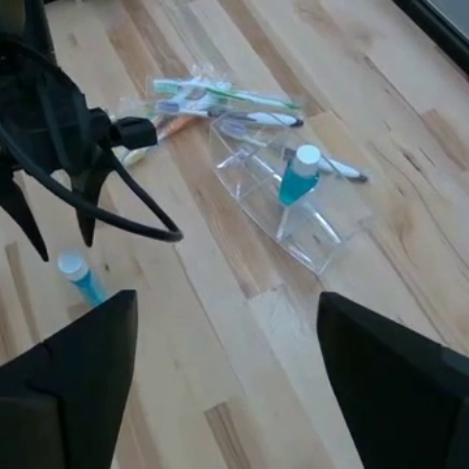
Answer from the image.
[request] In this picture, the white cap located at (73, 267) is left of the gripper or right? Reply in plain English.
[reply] I'm going with left.
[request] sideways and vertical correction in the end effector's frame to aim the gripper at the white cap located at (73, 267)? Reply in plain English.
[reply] Move 11.2 cm to the left and 10.1 cm down.
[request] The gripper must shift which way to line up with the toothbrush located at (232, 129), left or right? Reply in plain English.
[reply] From what I can see, right.
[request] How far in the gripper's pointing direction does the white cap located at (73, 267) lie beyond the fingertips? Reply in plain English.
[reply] 24.4 cm from the fingertips.
